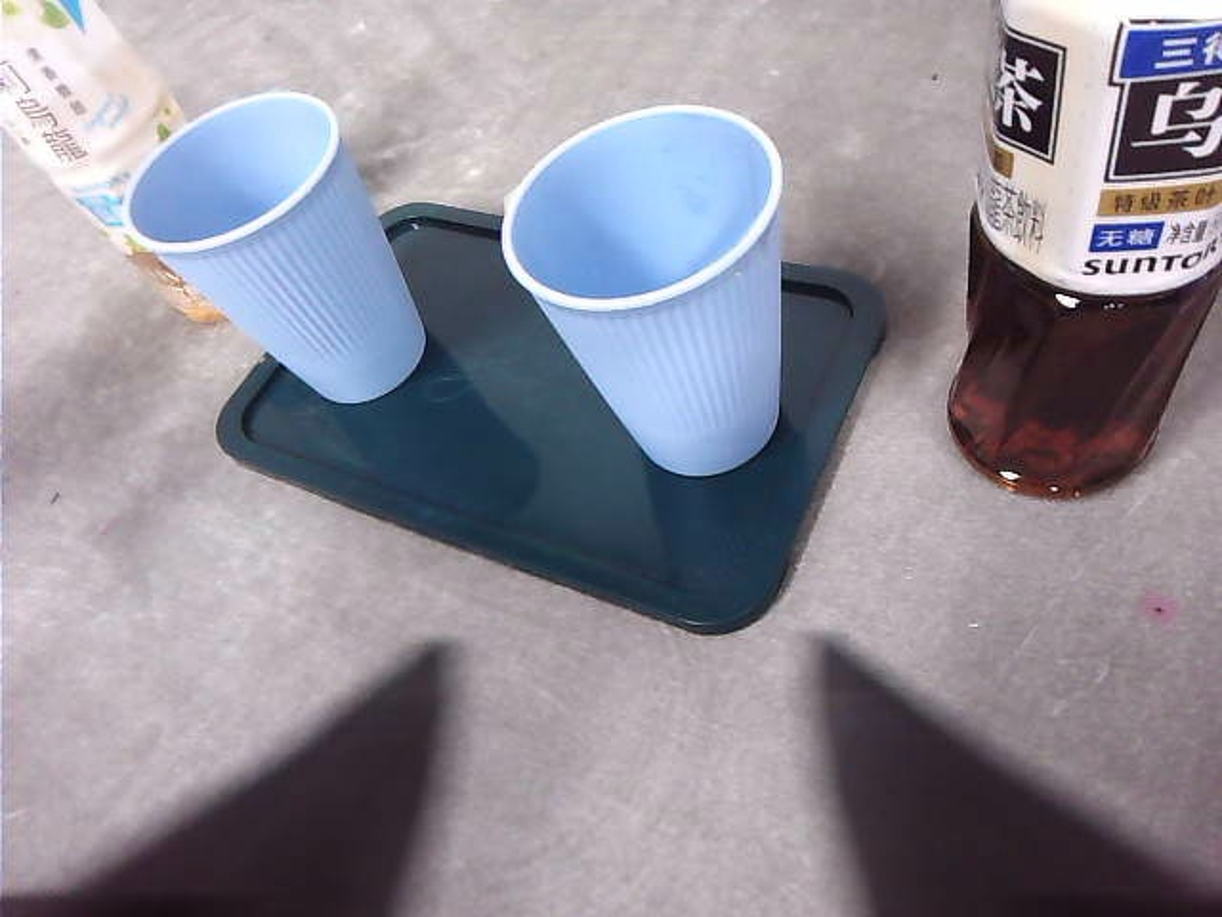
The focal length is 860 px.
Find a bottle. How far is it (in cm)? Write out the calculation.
Location: (86, 109)
Edge pixels: (68, 196), (177, 106)
Span in the image = sqrt((177 - 68)^2 + (196 - 106)^2) = 141 px
Physical span ≈ 6.0 cm
Distance = focal length * physical span / span in the image = 860 * 6.0 / 141 = 36.6 cm
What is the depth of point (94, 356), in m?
0.451
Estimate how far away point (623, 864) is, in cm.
25.8
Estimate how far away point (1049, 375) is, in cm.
23.9
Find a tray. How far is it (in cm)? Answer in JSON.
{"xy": [493, 453], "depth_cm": 34.9}
